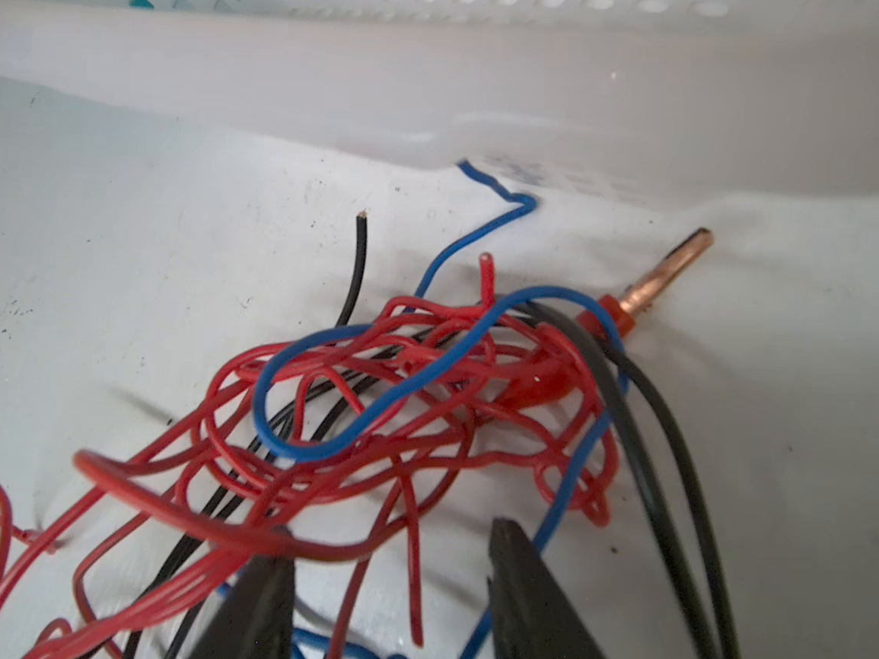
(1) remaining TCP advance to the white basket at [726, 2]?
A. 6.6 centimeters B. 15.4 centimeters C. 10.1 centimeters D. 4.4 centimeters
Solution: C
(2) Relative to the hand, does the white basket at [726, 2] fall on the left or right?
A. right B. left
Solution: A
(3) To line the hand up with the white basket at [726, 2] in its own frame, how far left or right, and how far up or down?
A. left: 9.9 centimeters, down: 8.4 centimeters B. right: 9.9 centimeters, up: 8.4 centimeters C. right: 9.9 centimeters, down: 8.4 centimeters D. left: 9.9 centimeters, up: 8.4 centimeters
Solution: B
